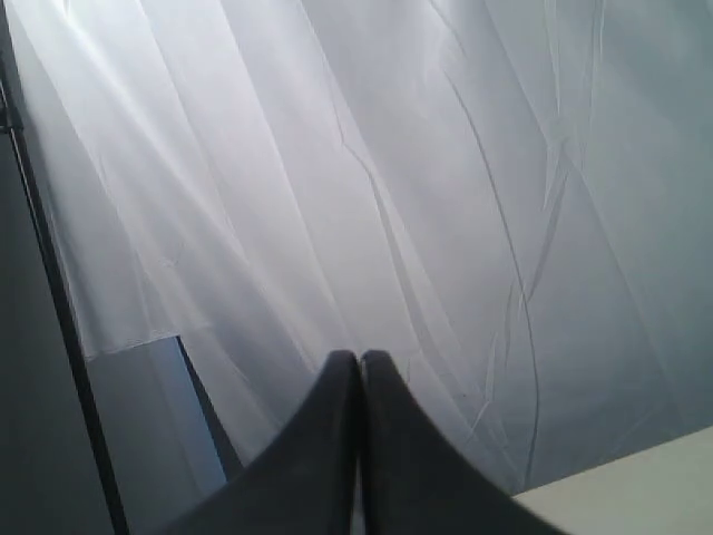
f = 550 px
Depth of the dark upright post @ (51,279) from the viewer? roughly 73.5 centimetres
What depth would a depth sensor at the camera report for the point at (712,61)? roughly 76.3 centimetres
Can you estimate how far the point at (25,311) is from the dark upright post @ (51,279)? roughly 14.5 centimetres
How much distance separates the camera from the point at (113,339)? roughly 83.9 centimetres
